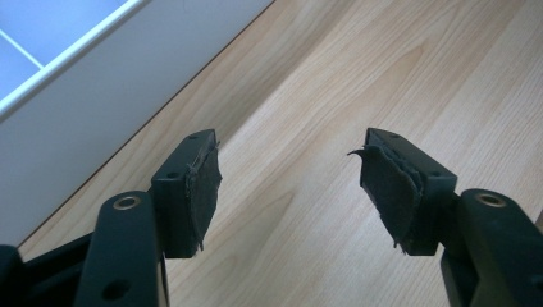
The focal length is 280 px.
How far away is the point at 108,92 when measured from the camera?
119 millimetres

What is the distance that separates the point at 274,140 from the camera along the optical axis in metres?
0.17

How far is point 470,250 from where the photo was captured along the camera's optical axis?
6.1cm

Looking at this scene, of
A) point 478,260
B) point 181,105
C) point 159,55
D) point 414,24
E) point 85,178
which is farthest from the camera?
point 414,24

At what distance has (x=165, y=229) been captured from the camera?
75 mm

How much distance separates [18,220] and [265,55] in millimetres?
162

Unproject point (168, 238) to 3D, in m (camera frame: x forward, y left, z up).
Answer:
(0.076, 0.028, -0.023)

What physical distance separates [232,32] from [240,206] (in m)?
0.11

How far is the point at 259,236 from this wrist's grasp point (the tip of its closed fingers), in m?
0.07

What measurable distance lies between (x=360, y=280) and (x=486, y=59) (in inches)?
7.12

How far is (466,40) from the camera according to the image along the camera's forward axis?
0.668 ft

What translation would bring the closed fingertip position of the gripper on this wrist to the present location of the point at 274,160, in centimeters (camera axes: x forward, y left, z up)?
(6.2, 0.3, -0.9)

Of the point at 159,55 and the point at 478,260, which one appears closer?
the point at 478,260

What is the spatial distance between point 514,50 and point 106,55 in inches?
10.37

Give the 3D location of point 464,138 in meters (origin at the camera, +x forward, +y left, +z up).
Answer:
(0.182, -0.127, 0.010)

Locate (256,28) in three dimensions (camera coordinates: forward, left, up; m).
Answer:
(0.194, 0.010, 0.087)

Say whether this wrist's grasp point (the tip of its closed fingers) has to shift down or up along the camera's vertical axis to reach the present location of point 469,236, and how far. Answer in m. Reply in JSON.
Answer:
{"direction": "down", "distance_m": 0.023}

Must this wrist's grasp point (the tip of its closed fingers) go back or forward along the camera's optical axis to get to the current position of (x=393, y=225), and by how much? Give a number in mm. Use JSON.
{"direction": "back", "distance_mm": 22}

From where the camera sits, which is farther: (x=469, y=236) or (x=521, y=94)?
(x=521, y=94)

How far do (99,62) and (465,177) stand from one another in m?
0.21

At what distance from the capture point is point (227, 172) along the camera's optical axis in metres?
0.17

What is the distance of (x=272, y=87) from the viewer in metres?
0.18

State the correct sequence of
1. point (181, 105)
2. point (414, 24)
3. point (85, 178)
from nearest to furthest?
point (85, 178)
point (181, 105)
point (414, 24)

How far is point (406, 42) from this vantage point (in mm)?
199

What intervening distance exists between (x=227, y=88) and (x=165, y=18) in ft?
0.22

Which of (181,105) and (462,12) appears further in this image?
(462,12)

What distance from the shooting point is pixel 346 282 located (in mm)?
153
